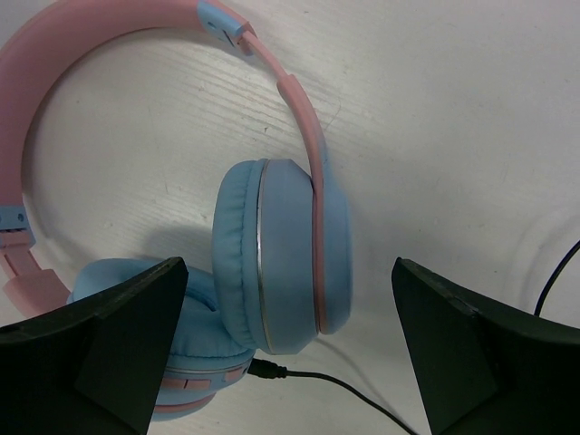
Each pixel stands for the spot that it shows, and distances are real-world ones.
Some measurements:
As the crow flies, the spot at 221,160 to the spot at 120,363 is 127 millimeters.
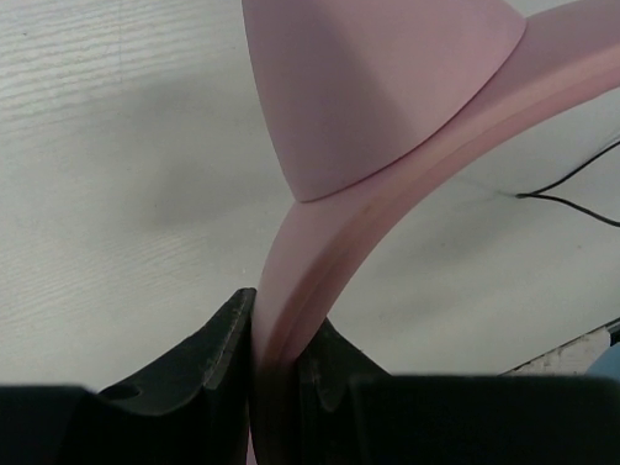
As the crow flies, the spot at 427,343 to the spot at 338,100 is 330 millimeters.
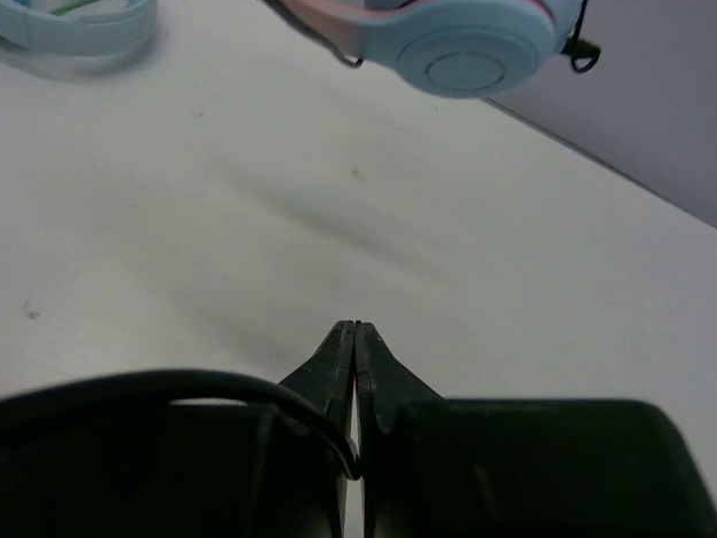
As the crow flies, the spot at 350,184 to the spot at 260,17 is 295 millimeters.
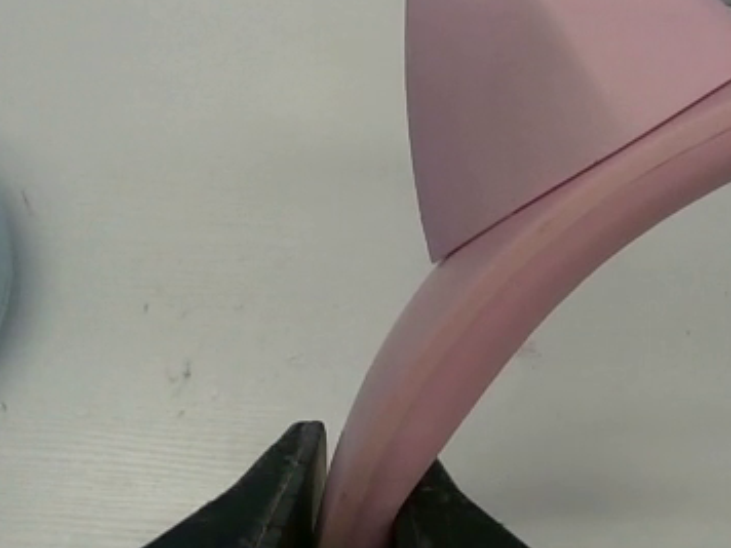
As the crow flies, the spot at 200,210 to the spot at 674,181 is 403 millimeters.
